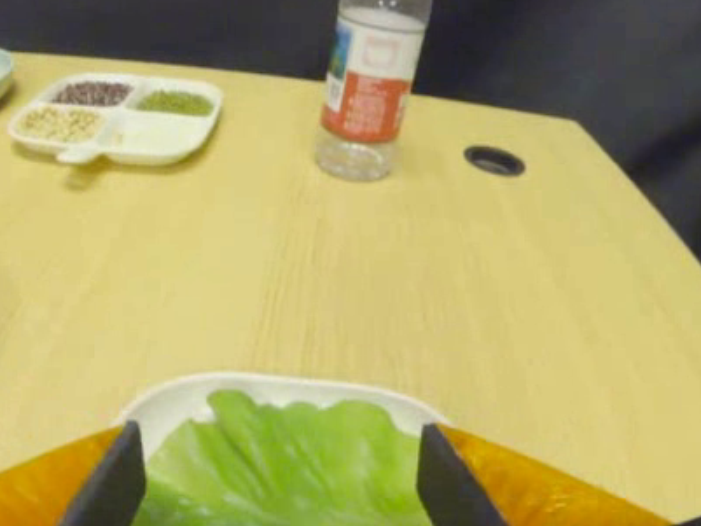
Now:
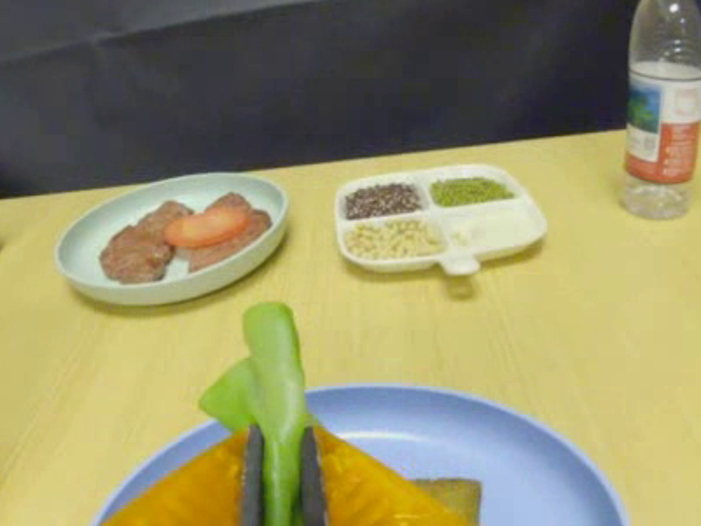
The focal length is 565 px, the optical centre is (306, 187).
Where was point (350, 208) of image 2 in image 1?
[59, 94]
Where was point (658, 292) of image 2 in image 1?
[250, 234]
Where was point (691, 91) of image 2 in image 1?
[389, 43]
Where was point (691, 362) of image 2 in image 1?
[204, 307]
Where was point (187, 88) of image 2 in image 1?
out of view
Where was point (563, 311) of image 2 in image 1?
[136, 223]
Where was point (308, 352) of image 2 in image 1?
out of view
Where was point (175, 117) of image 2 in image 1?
[2, 2]
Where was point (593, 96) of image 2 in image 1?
hidden
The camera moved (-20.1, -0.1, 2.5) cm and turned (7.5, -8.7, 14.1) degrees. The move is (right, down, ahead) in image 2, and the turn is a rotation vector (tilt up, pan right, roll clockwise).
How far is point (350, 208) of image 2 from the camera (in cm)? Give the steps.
Match in image 1: (59, 94)
Lens distortion: too large to triangulate
Depth ≈ 48.7 cm
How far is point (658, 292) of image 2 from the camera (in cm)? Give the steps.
Match in image 1: (250, 234)
Lens distortion: too large to triangulate
Depth ≈ 31.3 cm
